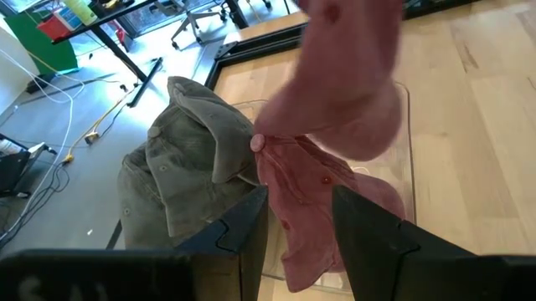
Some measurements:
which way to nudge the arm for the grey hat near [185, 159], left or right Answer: Left
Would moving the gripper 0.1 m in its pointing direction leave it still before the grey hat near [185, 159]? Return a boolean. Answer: True
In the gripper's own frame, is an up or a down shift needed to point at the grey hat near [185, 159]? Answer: Down
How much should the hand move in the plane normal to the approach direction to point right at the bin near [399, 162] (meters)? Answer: 0.175 m right, 0.090 m down
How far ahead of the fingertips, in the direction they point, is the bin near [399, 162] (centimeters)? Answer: 26.5 cm
